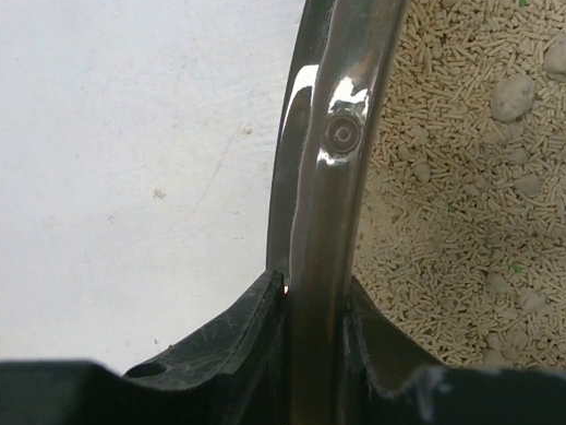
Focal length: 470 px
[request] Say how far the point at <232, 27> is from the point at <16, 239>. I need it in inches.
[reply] 8.5 inches
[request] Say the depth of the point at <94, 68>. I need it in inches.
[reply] 11.8 inches
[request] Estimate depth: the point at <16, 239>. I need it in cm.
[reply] 34.8 centimetres
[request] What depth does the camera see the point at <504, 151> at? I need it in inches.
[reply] 8.0 inches
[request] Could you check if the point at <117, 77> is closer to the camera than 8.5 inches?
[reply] No
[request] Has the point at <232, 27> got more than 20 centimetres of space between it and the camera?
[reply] Yes
